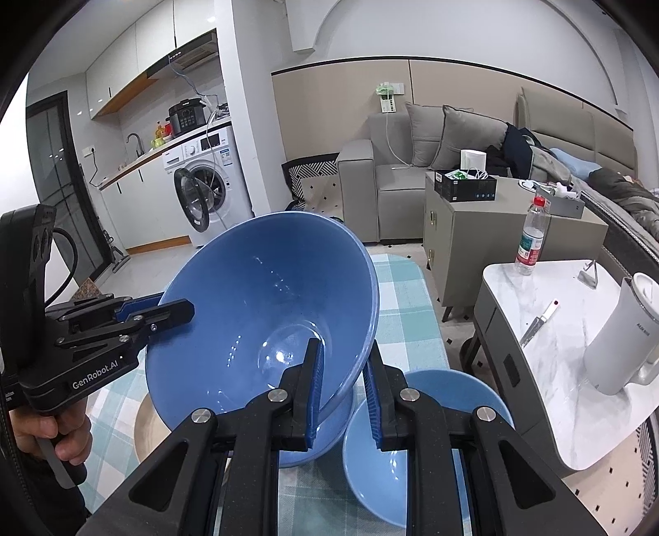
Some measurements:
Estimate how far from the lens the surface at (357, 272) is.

Seen from the camera, the surface at (357, 272) lies at a depth of 6 inches.

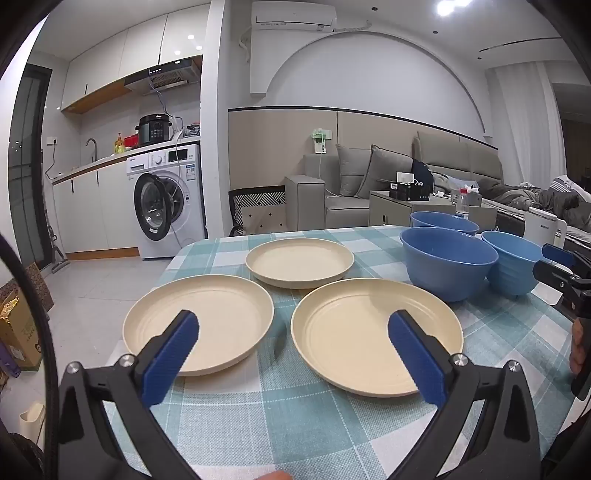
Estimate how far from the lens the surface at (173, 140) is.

Seen from the camera, the surface at (173, 140) lies at a depth of 54 inches.

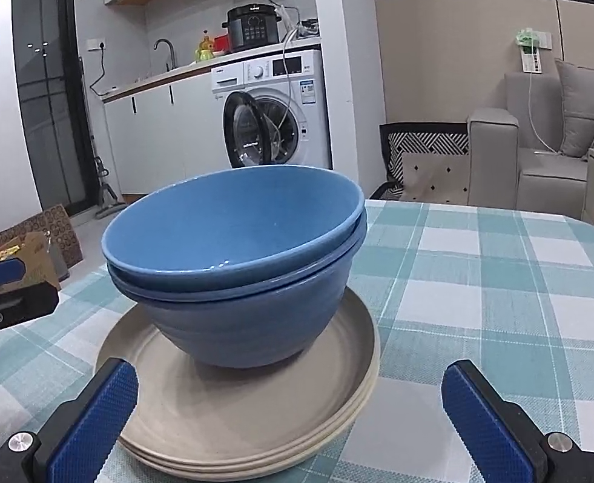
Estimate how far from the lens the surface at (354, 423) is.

Seen from the camera, the surface at (354, 423) lies at a depth of 8 inches.

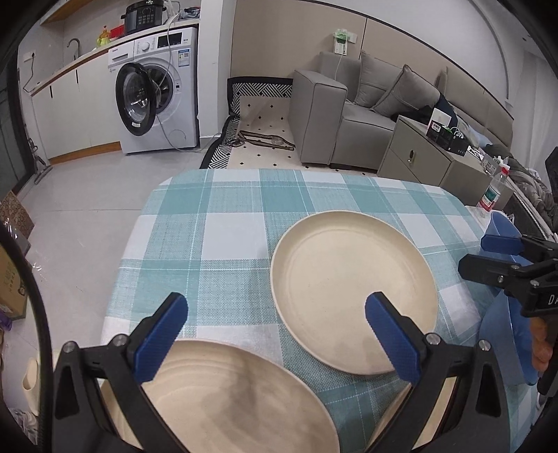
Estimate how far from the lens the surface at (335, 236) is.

Seen from the camera, the surface at (335, 236) lies at a depth of 10 inches.

